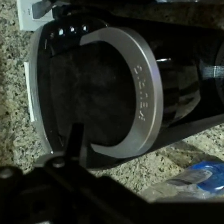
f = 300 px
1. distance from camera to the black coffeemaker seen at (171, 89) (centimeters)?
31.0 centimeters.
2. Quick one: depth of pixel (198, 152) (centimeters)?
59.7 centimeters.
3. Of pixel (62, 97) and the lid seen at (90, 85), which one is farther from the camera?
Pixel (62, 97).
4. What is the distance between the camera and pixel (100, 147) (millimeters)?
307 millimeters.
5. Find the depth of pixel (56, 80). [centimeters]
36.1 centimeters.
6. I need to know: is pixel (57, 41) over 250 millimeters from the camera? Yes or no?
Yes.
